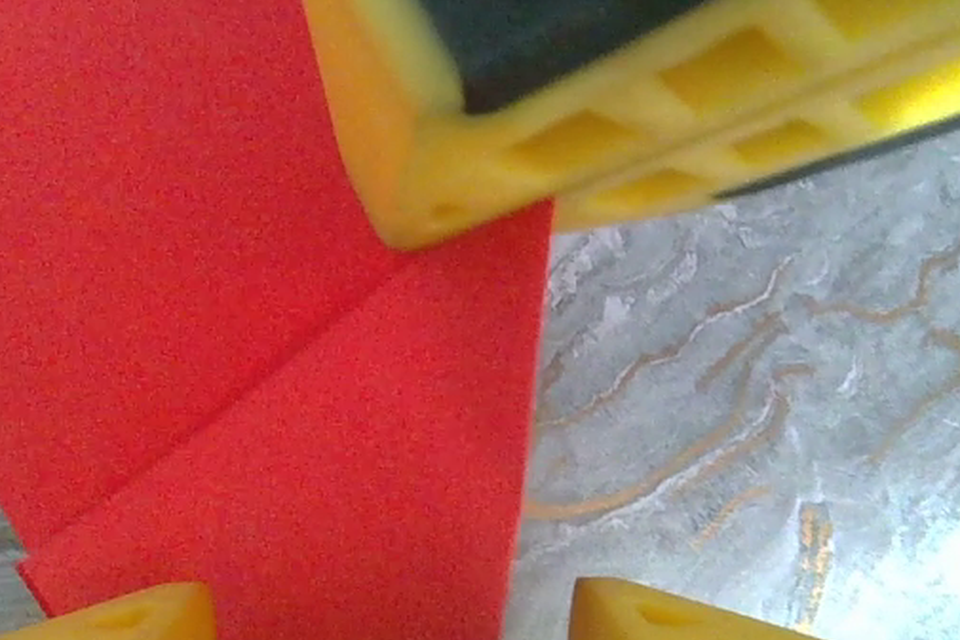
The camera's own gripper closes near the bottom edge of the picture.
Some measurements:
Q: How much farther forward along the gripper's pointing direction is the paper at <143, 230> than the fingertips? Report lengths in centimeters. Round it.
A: That'd be 6 centimeters.
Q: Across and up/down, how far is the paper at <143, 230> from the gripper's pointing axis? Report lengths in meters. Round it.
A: Move 0.05 meters to the left and 0.03 meters up.
